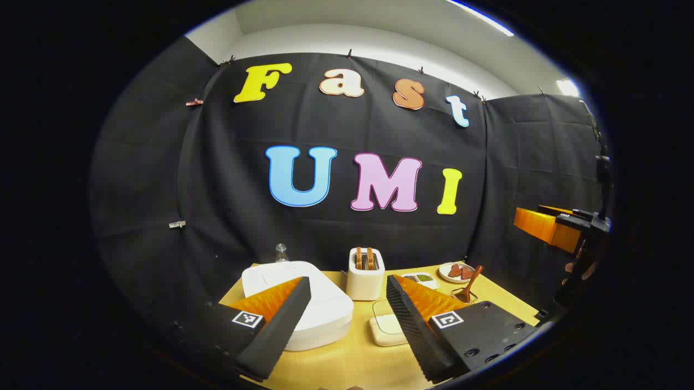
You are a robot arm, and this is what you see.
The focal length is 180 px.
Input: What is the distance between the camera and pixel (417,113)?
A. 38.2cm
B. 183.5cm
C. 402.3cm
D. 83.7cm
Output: D
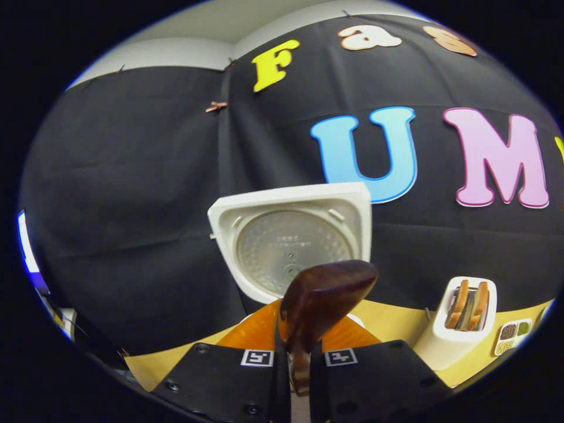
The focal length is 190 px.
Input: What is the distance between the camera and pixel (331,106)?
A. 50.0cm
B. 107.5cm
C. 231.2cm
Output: A
